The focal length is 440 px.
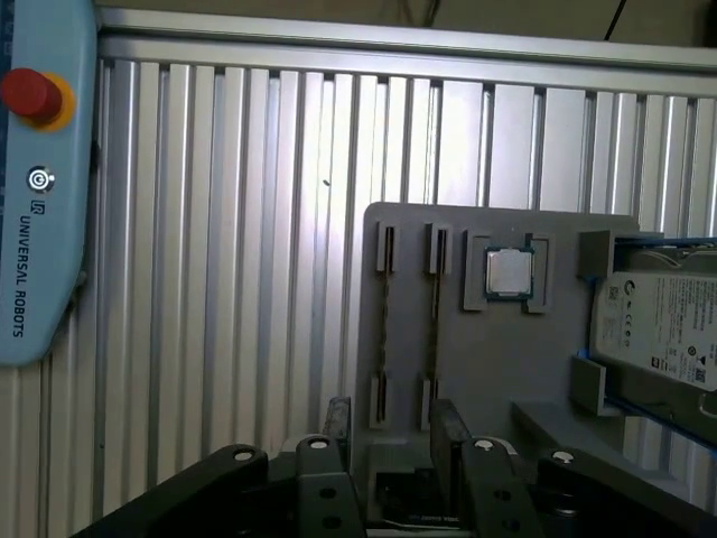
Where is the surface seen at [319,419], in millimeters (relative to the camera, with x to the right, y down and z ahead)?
(-30, 109, 333)

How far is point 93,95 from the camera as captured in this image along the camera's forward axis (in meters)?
0.29

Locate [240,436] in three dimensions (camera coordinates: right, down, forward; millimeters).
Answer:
(-90, 123, 333)

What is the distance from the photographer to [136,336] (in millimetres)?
327

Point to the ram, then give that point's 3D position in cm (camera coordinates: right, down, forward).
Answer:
(383, 325), at (1.8, 3.7, 32.3)

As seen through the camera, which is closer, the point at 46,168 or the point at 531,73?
the point at 46,168

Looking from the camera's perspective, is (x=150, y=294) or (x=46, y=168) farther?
(x=150, y=294)

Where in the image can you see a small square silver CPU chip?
[510, 272]

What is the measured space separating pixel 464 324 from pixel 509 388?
60 mm

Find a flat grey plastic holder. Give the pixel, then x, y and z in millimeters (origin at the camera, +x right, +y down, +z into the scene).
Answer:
[415, 240], at (40, -25, 323)

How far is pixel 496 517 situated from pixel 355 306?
0.25 m

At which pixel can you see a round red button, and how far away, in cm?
(33,94), 26.2 cm

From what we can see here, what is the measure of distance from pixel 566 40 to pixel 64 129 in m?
0.35

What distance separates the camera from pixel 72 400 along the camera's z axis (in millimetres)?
330

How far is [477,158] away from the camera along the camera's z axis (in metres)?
0.33

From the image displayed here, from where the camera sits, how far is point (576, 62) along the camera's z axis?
0.33 metres

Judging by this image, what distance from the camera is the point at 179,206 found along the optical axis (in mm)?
323

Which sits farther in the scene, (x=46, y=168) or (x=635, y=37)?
(x=635, y=37)

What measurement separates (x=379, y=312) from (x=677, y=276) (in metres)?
0.18

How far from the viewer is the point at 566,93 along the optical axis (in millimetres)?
328

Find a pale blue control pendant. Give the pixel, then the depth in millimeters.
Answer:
(39, 248), 286 millimeters

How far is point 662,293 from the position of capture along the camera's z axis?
0.26m
